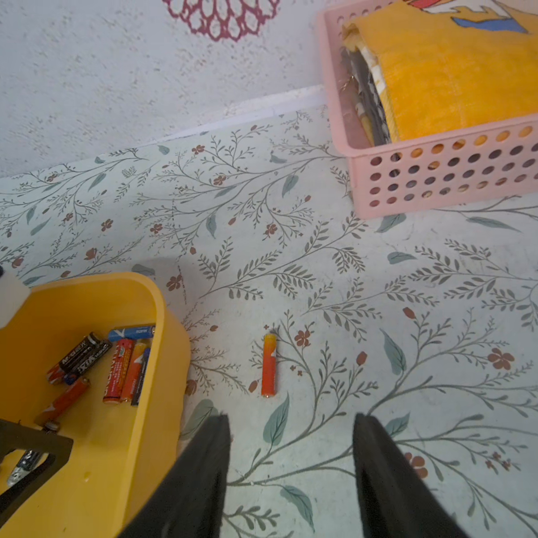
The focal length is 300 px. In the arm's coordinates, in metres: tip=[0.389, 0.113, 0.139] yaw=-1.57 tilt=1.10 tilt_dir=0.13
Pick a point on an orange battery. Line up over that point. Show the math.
Orange battery: at (268, 383)
Where the gripper would land: (336, 466)
Gap right in the picture ≈ -0.046 m
Gap up in the picture ≈ 0.048 m
Picture right, in the arm's axes = (cos(yaw), sin(yaw)) = (cos(-1.57), sin(-1.57)) = (0.001, -1.000)
Picture up, in the arm's axes = (-sin(yaw), cos(yaw)) = (1.000, 0.001)
Move = gap right × picture right + gap up × picture up = -0.046 × (0.001, -1.000) + 0.048 × (1.000, 0.001) = (0.048, 0.046) m
Target = tip + move = (0.389, 0.113) + (0.048, 0.046) = (0.437, 0.159) m
Length of the move = √(0.048² + 0.046²) = 0.066 m
Already lined up (within 0.02 m)? 0.066 ≥ 0.02, so no
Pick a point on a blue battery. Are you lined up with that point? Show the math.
Blue battery: at (133, 333)
Where the gripper would land: (336, 466)
Gap right in the picture ≈ -0.171 m
Gap up in the picture ≈ 0.093 m
Picture right, in the arm's axes = (cos(yaw), sin(yaw)) = (cos(-1.57), sin(-1.57)) = (0.001, -1.000)
Picture up, in the arm's axes = (-sin(yaw), cos(yaw)) = (1.000, 0.001)
Move = gap right × picture right + gap up × picture up = -0.171 × (0.001, -1.000) + 0.093 × (1.000, 0.001) = (0.093, 0.171) m
Target = tip + move = (0.389, 0.113) + (0.093, 0.171) = (0.482, 0.284) m
Length of the move = √(0.093² + 0.171²) = 0.195 m
Lined up (within 0.02 m)? 0.195 ≥ 0.02, so no
